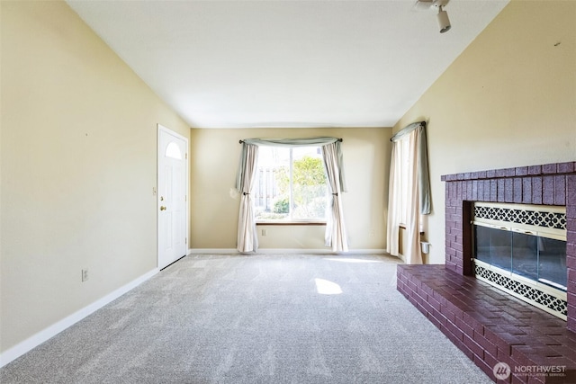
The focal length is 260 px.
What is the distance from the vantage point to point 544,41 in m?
1.79

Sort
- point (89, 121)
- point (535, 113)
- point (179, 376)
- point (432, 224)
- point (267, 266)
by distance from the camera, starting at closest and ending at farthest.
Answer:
point (179, 376) → point (535, 113) → point (89, 121) → point (432, 224) → point (267, 266)

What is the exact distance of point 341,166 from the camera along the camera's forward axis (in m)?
4.70

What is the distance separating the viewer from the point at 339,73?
2.94 meters

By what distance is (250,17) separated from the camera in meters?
2.10

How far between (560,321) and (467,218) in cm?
106

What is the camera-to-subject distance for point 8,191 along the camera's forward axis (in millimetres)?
1642

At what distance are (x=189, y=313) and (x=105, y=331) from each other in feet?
2.03

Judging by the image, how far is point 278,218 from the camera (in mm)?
4910

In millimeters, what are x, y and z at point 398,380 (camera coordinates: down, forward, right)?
(1081, 1499, 631)

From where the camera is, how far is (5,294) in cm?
162

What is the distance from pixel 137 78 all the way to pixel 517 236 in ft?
13.2

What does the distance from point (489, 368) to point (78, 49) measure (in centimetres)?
372

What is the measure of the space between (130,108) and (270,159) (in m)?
2.48

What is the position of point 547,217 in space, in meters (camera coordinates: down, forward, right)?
(0.17, 1.76, 1.74)

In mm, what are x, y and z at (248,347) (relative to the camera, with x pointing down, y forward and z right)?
(1086, 1827, -273)

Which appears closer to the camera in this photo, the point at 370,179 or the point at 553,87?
the point at 553,87

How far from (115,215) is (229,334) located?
1.71 m

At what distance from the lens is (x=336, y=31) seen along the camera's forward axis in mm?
2254

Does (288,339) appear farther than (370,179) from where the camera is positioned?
No

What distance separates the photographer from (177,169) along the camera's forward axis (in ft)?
13.9

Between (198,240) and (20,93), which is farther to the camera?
(198,240)

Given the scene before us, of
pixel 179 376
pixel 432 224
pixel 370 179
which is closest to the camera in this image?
pixel 179 376
